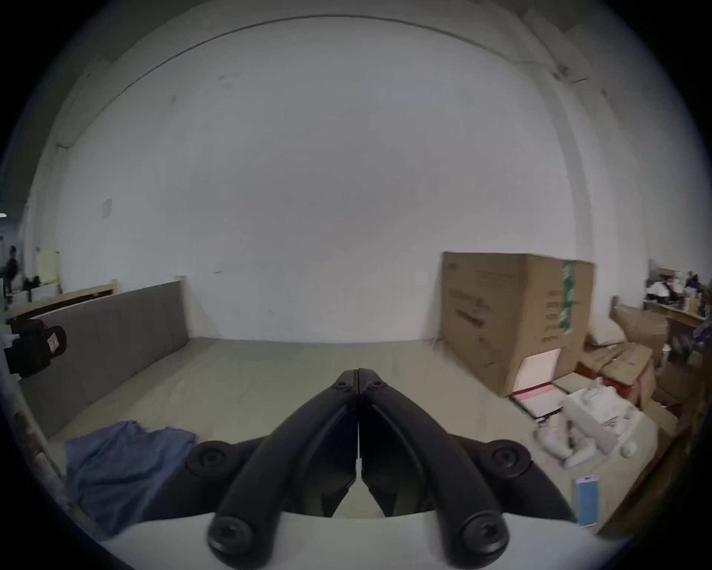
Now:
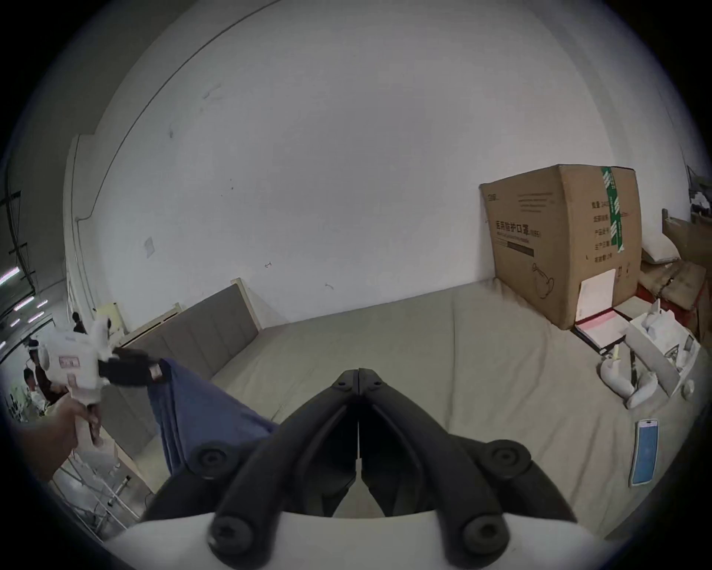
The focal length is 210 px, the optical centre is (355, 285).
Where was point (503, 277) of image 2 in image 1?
[447, 340]
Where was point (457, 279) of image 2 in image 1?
[401, 334]
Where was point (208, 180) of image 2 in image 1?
[188, 163]
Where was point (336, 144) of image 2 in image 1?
[323, 174]
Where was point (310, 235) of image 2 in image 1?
[268, 255]
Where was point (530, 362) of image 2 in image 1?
[466, 425]
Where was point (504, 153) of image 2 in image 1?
[474, 227]
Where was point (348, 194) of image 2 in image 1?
[317, 226]
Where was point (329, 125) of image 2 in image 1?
[323, 154]
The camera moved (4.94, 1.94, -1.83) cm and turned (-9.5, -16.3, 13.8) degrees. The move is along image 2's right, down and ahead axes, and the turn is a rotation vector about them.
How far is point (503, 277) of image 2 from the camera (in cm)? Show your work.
In image 1: (447, 340)
Lens distortion: too large to triangulate
Estimated depth ≈ 90.2 cm
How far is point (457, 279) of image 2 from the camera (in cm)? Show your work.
In image 1: (401, 334)
Lens distortion: too large to triangulate
Estimated depth ≈ 105.9 cm
